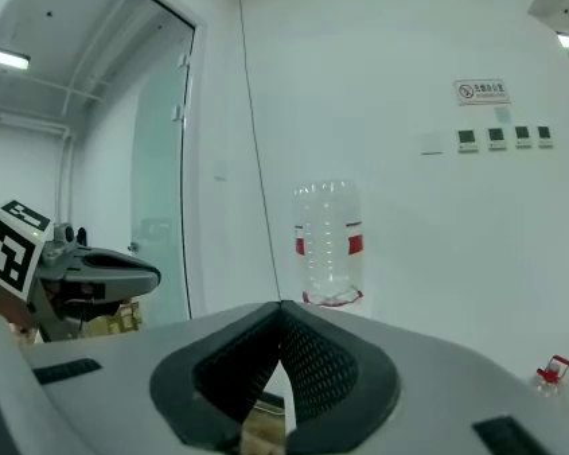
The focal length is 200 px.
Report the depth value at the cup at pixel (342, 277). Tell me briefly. I'd need a view that shows the cup, and this one doesn't.
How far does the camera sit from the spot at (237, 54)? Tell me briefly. Estimated at 99.6 cm.
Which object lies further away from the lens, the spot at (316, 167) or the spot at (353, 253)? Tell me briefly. The spot at (316, 167) is deeper.
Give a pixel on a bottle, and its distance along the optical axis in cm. (328, 242), 65.6 cm
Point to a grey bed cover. The camera can't see the grey bed cover from here.
